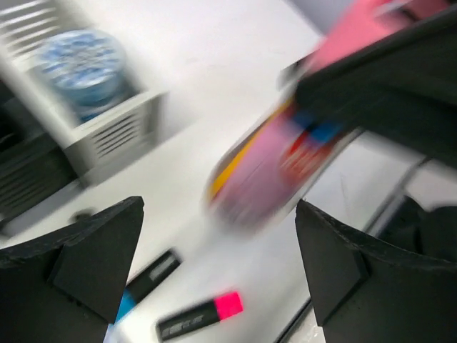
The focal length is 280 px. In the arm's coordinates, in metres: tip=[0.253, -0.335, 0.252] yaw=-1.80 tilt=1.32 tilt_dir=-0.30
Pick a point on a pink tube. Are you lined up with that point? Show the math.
Pink tube: at (268, 164)
Spot straight below the gripper: (217, 205)
Offset right in the picture ≈ 0.016 m
Offset up in the picture ≈ 0.012 m
Picture right, in the arm's axes = (cos(yaw), sin(yaw)) = (cos(-1.80), sin(-1.80)) = (-0.227, -0.974)
Picture up, in the arm's axes = (-sin(yaw), cos(yaw)) = (0.974, -0.227)
Move = offset right × picture right + offset up × picture up = 0.016 × (-0.227, -0.974) + 0.012 × (0.974, -0.227) = (0.008, -0.018) m
Target = tip + move = (0.253, -0.335) + (0.008, -0.018) = (0.261, -0.353) m
Length of the move = √(0.008² + (-0.018)²) = 0.01970 m
Lined up (within 0.02 m)? 0.01970 < 0.02, so yes
